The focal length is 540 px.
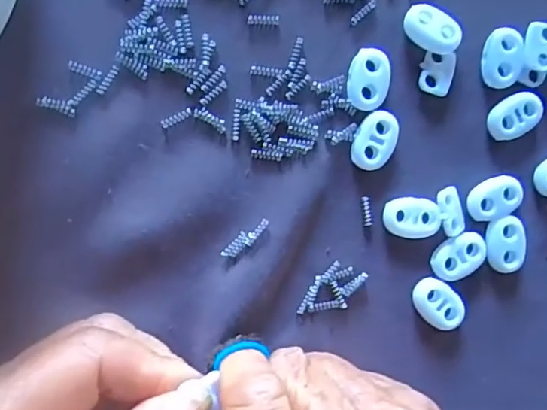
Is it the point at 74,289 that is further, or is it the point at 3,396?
the point at 74,289

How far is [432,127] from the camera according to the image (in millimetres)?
210

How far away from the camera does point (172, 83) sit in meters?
0.19

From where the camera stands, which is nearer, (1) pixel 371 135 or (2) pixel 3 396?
(2) pixel 3 396

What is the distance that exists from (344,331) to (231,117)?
0.303ft

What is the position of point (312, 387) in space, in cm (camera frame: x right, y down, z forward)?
(1.2, 5.6, 16.7)

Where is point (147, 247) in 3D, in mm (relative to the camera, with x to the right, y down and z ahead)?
(-45, 15, 192)

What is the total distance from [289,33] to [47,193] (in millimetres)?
104

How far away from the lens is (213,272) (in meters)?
0.20

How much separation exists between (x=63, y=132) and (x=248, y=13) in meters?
0.08

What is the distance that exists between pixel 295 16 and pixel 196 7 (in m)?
0.04

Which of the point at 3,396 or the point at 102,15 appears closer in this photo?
the point at 3,396

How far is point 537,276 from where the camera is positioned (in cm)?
22.2

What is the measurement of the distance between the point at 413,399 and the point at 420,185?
79 millimetres

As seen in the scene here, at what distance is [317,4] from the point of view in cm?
19.9

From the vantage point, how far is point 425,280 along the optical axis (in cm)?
21.1

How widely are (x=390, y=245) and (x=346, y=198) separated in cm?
2.6

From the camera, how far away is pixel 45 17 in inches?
7.21

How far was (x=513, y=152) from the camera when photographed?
0.21m

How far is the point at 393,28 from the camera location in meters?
0.20

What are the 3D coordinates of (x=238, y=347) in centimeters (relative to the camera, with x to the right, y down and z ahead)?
(-1.2, 4.6, 17.6)
